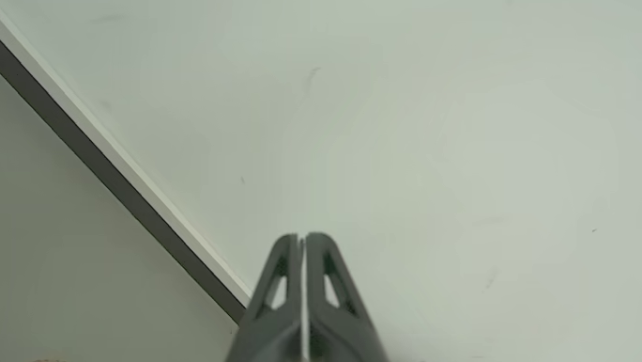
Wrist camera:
Query: Depth reading at the spot at (453, 93) in cm? Just the number.
Result: 60.1
Query: From the camera, how far is the spot at (507, 240) in cm? Just the number.
Result: 70.0
Query: How far apart are the spot at (453, 93) and the spot at (385, 136) in real space, point to point in cm? Just the number.
Result: 10.2
Query: How far is the spot at (63, 91) from me, looking through this camera in cm? Just the number.
Result: 62.9
Query: Out of the spot at (385, 136) and the spot at (435, 276), which is closer in?
Result: spot at (385, 136)
